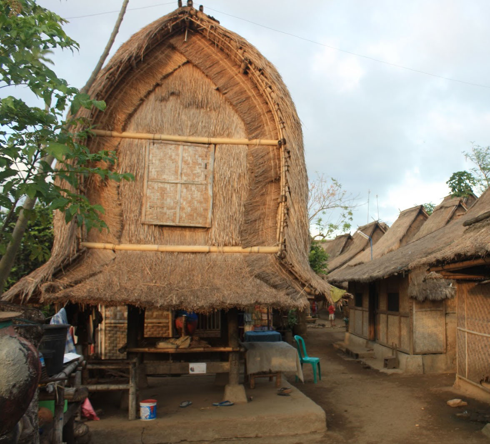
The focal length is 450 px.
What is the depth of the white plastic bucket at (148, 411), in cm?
603.5
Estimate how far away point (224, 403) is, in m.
6.629
